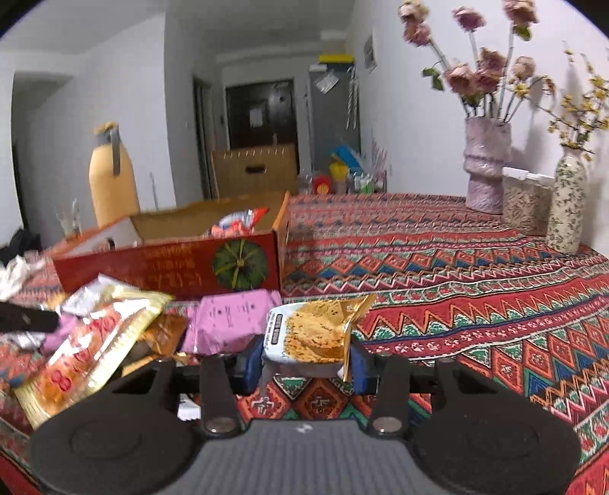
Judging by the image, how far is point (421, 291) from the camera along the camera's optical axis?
280mm

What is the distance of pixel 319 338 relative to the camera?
0.133m

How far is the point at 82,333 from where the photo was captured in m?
0.180

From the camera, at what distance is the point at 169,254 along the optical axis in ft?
0.879

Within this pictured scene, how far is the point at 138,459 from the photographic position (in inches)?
1.53

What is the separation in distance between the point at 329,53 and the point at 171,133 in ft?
7.525

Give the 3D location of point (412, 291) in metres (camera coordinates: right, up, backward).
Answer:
(0.111, -0.017, -0.281)

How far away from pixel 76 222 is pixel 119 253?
0.628m

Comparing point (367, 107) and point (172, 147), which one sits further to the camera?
point (172, 147)

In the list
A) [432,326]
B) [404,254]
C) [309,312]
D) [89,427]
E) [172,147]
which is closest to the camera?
[89,427]

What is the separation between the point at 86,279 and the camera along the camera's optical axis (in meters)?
0.283

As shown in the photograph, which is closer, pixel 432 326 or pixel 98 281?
pixel 432 326

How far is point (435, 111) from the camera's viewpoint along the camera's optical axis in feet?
3.311

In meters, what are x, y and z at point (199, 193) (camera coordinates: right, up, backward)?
(-1.341, 1.029, -3.316)

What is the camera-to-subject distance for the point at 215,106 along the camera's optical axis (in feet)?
12.080

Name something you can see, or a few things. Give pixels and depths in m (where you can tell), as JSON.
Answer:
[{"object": "small gold-and-white cracker packet", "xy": [316, 329], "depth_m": 0.137}, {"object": "speckled bottle vase", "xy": [567, 202]}]

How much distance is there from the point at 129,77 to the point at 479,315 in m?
3.433

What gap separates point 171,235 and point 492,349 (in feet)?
1.715
